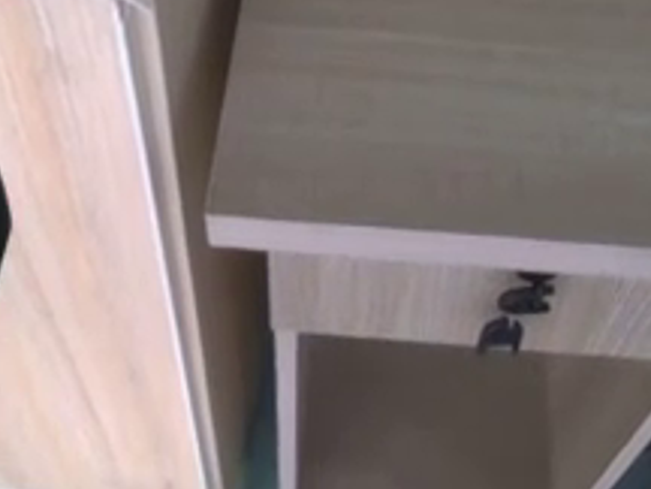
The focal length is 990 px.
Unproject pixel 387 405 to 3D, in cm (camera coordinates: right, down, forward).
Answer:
(6.0, 16.6, 104.3)

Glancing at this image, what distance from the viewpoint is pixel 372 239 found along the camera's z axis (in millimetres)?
484

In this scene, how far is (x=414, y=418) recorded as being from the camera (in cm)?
103.6

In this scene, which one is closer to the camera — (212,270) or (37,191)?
(37,191)

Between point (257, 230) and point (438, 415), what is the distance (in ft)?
1.974

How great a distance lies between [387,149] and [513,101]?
0.075 metres

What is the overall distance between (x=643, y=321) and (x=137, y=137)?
11.52 inches

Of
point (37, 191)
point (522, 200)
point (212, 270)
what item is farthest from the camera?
point (212, 270)

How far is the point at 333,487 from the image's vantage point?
99.3 cm

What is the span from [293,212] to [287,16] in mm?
129

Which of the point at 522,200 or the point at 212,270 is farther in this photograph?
the point at 212,270

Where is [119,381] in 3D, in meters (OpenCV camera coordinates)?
(-0.156, 0.102, 0.746)

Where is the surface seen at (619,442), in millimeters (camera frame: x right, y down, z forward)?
(222, 152, 783)

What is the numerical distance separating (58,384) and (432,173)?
39.3cm

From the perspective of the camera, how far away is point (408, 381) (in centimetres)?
105.7

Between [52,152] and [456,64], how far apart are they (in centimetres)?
21.6

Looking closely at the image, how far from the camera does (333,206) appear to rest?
483 millimetres

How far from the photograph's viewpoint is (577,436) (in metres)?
0.917

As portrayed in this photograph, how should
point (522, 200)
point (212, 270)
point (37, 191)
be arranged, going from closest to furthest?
1. point (522, 200)
2. point (37, 191)
3. point (212, 270)

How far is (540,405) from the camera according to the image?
105.4cm

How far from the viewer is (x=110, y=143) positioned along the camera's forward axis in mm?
501

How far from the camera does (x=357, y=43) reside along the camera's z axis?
1.782ft
